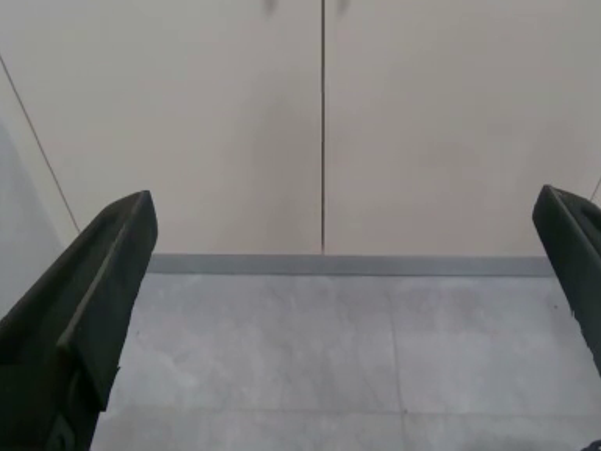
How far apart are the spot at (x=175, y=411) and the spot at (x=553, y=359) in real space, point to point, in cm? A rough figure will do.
64

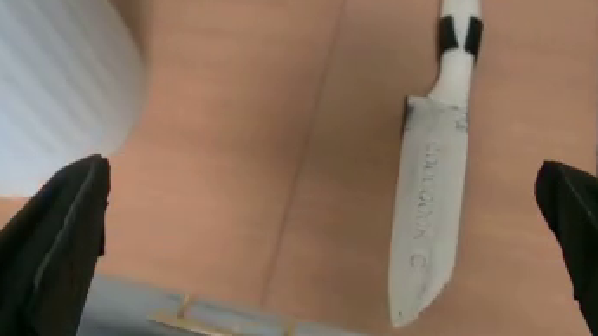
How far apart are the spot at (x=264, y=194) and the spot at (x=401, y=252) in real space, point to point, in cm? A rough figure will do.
10

